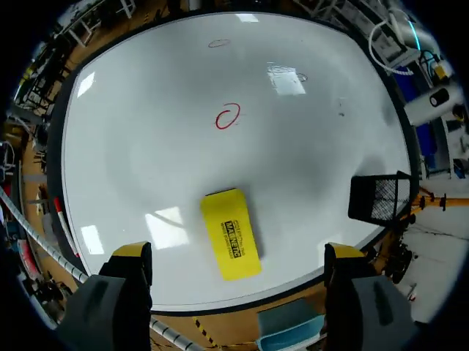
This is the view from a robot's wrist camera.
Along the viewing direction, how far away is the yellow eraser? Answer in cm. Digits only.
16.3

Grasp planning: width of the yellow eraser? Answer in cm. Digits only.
4.6

